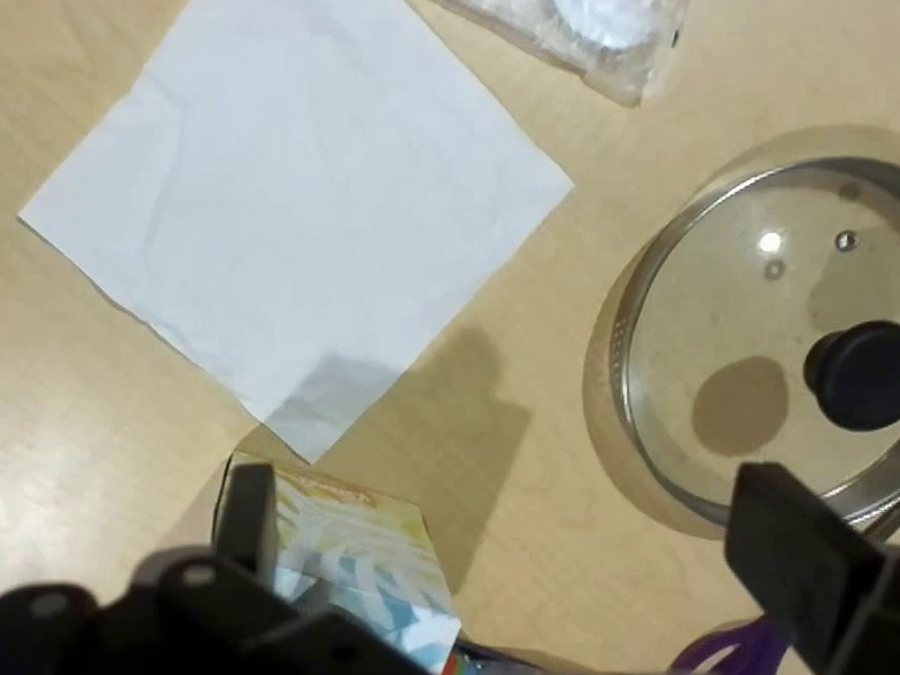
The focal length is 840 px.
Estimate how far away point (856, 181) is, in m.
0.453
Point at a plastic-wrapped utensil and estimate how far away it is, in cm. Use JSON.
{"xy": [607, 38], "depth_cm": 41.1}
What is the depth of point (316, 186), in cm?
43.3
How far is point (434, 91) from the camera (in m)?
0.425
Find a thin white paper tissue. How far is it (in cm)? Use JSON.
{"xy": [307, 187], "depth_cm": 43.3}
